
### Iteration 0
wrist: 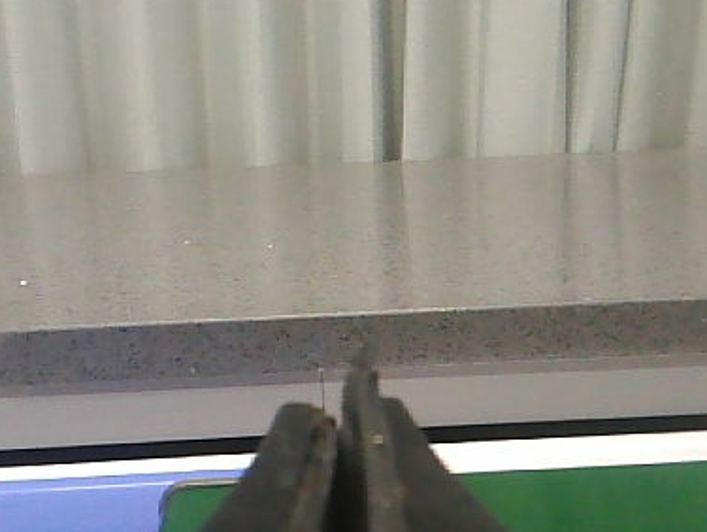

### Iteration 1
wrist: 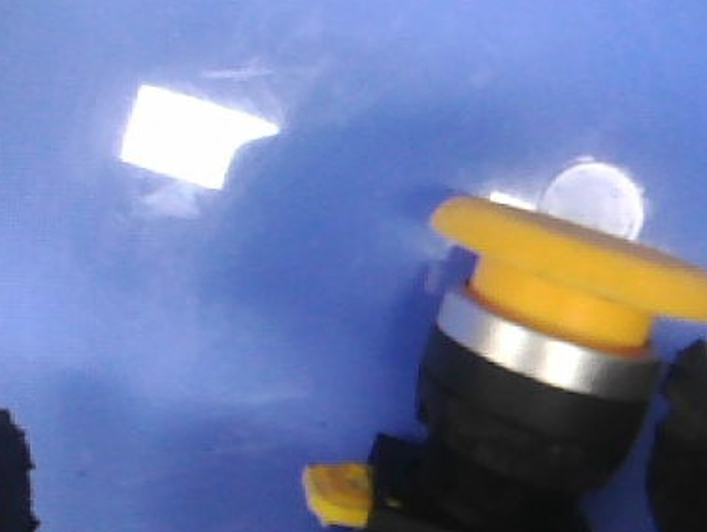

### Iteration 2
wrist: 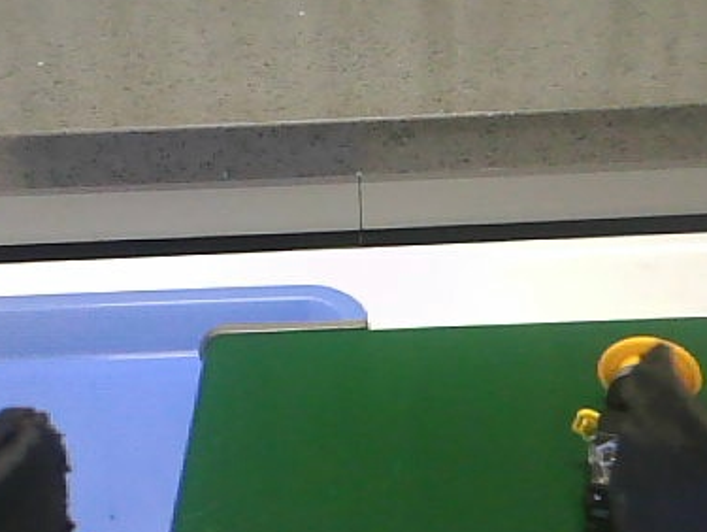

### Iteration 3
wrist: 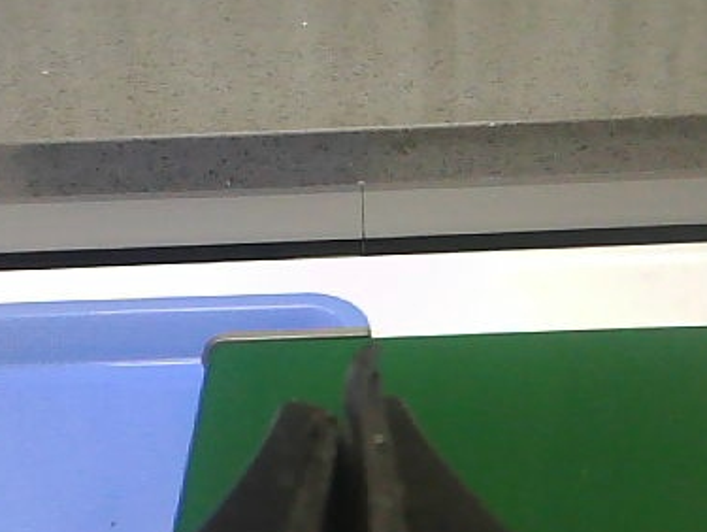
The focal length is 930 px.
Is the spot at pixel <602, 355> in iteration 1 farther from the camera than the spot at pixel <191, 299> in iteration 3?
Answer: Nope.
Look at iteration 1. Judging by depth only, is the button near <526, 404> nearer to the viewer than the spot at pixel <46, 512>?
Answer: Yep.
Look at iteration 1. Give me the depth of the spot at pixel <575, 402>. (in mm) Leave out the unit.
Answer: 115
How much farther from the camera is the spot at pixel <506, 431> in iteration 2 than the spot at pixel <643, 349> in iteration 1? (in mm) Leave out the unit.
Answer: 259
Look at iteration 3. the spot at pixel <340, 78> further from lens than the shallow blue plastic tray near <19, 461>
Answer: Yep.
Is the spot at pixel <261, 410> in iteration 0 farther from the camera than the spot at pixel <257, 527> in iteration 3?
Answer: Yep.
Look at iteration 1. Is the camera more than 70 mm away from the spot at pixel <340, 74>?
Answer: Yep.
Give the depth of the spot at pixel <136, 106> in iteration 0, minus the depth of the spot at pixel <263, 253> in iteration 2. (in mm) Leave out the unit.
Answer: 504
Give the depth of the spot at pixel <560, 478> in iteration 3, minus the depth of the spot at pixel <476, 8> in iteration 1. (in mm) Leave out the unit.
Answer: 224
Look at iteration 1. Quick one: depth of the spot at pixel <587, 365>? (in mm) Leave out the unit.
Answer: 114
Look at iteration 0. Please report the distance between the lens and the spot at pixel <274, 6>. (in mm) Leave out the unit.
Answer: 1093
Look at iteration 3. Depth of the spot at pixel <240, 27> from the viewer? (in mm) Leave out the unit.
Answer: 706
